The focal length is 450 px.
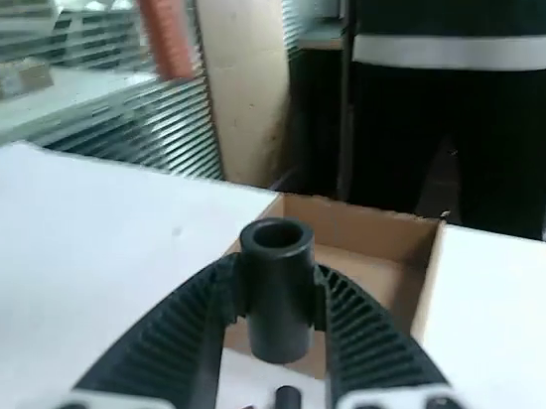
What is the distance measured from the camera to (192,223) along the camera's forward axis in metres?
0.487

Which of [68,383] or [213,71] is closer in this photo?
[68,383]

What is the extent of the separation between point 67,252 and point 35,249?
35 millimetres

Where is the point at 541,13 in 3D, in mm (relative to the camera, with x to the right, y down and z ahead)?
(404, -288, 658)

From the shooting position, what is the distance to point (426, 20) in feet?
2.331

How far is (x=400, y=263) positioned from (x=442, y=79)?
0.484m

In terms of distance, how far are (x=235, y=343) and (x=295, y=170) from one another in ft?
4.269

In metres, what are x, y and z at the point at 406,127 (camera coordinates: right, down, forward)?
(0.253, -0.146, 0.836)

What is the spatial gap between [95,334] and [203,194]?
231mm

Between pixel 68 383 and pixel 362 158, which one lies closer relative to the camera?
pixel 68 383

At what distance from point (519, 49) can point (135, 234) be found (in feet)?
2.064

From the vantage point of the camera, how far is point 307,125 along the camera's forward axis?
1618 millimetres

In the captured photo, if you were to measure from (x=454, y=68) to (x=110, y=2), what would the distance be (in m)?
0.682

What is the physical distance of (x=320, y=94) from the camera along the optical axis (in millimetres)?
1663

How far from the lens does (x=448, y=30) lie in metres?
0.705

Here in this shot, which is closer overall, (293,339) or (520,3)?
(293,339)

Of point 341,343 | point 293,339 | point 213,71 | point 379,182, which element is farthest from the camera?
point 213,71

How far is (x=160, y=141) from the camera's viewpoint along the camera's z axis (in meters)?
1.045

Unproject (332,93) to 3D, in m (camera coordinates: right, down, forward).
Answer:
(0.221, -0.414, 1.662)

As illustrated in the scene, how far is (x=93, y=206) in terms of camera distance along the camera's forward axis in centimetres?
53.2

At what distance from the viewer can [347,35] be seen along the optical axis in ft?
3.292

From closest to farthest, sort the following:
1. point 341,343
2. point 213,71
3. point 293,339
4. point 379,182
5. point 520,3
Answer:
1. point 341,343
2. point 293,339
3. point 520,3
4. point 379,182
5. point 213,71

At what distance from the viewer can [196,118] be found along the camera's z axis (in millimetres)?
1115
